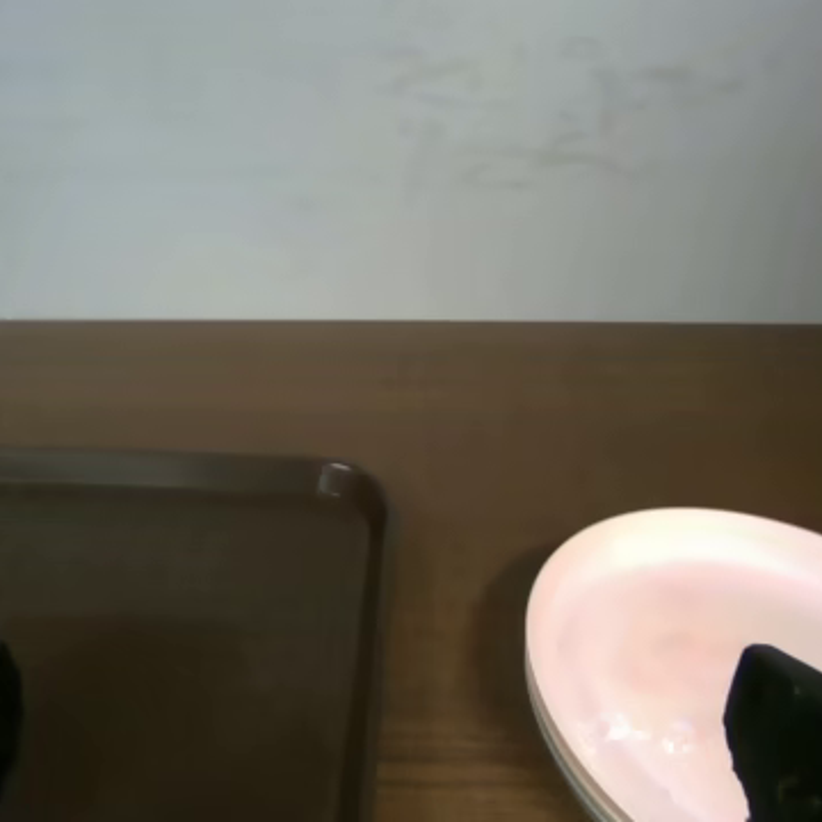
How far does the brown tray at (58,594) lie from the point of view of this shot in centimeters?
34.4
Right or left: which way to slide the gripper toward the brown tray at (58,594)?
left
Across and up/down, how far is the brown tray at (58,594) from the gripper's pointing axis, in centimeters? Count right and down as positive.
[-14.7, 15.1]
